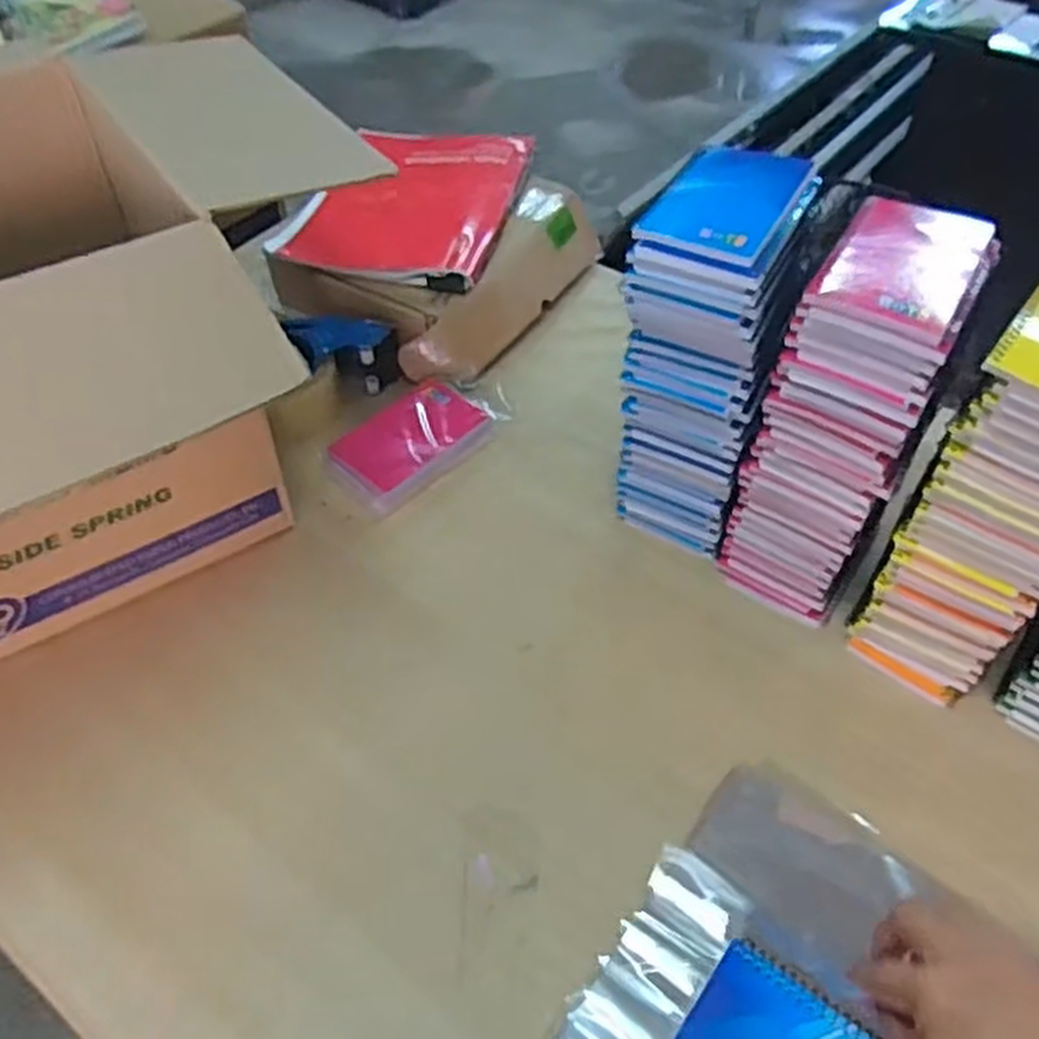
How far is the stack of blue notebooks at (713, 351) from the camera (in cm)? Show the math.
Opposite edges: (741, 149), (636, 526)
Actual size ≈ 30.7 cm
Size in the image = √((741 - 636)² + (526 - 149)²) = 391 px
Focal length ≈ 890 px
Depth = focal length × actual size / size in the image = 890 × 30.7 / 391 = 69.9 cm
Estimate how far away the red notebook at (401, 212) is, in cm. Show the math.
Opposite edges: (267, 241), (481, 273)
Actual size ≈ 23.1 cm
Size in the image = √((481 - 267)² + (273 - 241)²) = 216 px
Depth = focal length × actual size / size in the image = 890 × 23.1 / 216 = 95.2 cm
